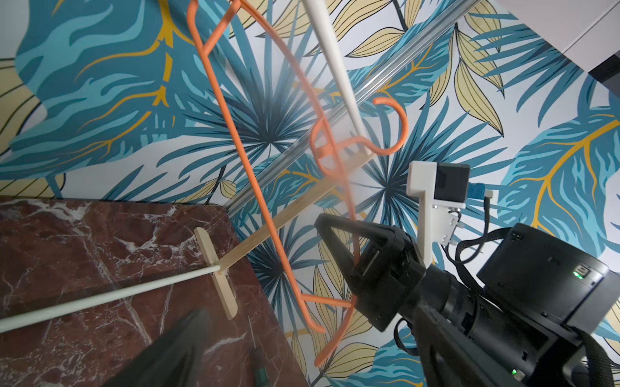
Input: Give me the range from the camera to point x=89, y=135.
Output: 0.322 meters
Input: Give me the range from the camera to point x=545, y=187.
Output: 0.491 meters
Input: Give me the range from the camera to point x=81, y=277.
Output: 0.327 meters
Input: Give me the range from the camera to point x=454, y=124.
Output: 0.566 meters
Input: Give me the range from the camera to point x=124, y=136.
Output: 0.355 meters
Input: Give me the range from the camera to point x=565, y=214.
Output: 0.475 meters
